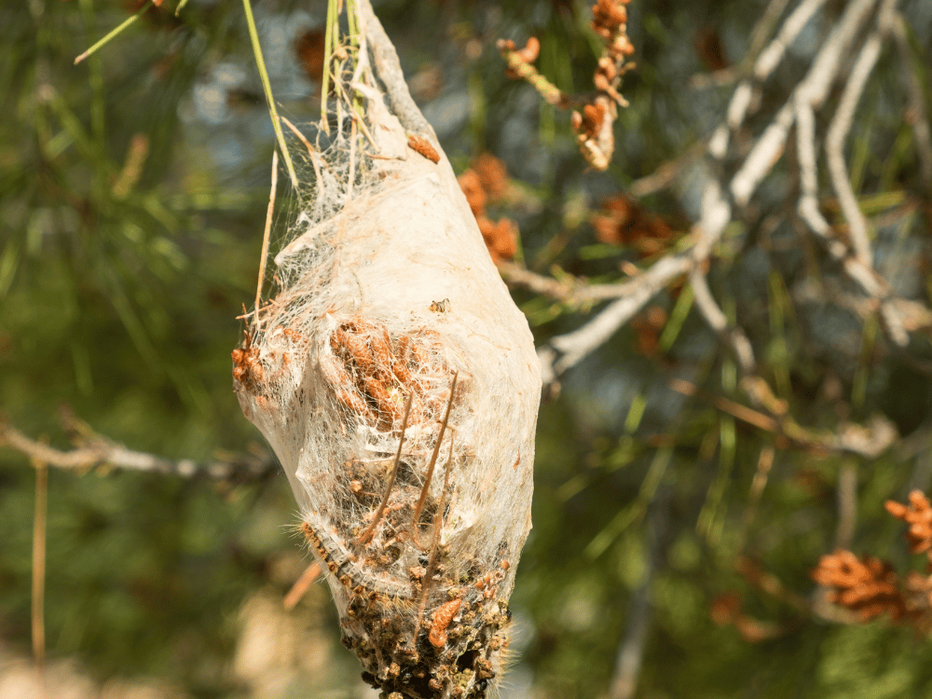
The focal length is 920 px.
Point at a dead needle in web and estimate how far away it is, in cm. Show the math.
Pixel: (434, 544)
Edges: (416, 643), (453, 434)
Size in the image = sqrt((453 - 416)^2 + (643 - 434)^2) = 212 px
Real size ≈ 4.5 cm
Distance from the camera = focal length * real size / size in the image = 920 * 4.5 / 212 = 19.5 cm
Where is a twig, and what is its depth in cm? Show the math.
Pixel: (722, 323)
Edges: (690, 270), (755, 373)
Size in the image = sqrt((755 - 690)^2 + (373 - 270)^2) = 122 px
Real size ≈ 4.0 cm
Distance from the camera = focal length * real size / size in the image = 920 * 4.0 / 122 = 30.2 cm
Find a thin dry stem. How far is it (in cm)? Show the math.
Pixel: (391, 478)
Edges: (367, 541), (412, 390)
Size in the image = sqrt((412 - 367)^2 + (541 - 390)^2) = 158 px
Real size ≈ 3.4 cm
Distance from the camera = focal length * real size / size in the image = 920 * 3.4 / 158 = 19.8 cm
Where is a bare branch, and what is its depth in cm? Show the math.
Pixel: (838, 147)
Edges: (858, 261), (871, 34)
Size in the image = sqrt((871 - 858)^2 + (261 - 34)^2) = 227 px
Real size ≈ 7.3 cm
Distance from the camera = focal length * real size / size in the image = 920 * 7.3 / 227 = 29.6 cm
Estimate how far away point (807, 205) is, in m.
0.290
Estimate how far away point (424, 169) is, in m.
0.221
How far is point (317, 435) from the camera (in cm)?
21.0
